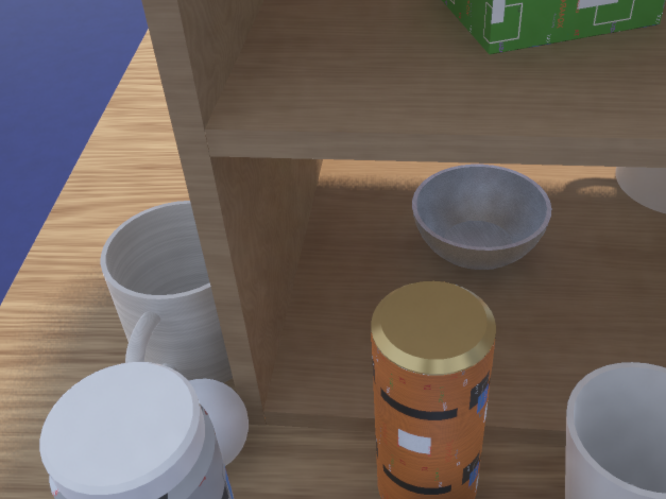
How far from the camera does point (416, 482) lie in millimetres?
356

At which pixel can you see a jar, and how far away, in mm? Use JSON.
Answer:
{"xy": [142, 472], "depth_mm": 248}

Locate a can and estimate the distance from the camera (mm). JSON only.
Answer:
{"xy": [430, 396], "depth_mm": 310}

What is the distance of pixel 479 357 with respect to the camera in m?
0.304

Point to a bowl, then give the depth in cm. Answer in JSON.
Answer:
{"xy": [480, 214], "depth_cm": 54.2}

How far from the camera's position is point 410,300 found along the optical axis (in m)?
0.325

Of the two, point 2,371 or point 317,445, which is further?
point 2,371

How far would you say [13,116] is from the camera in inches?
96.73

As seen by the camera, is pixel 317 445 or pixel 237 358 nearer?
pixel 237 358

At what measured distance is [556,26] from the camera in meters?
0.336

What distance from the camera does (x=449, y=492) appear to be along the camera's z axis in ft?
1.188

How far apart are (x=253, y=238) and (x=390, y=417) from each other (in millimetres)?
121

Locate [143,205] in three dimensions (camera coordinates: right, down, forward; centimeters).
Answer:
(-15.2, -3.5, 60.8)

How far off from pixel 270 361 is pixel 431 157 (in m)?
0.195

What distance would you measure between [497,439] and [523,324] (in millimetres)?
81

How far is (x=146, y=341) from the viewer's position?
408mm

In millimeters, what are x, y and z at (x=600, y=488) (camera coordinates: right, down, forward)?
(115, 103, 322)

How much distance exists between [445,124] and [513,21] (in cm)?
6.9

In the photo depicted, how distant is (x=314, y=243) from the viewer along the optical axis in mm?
540
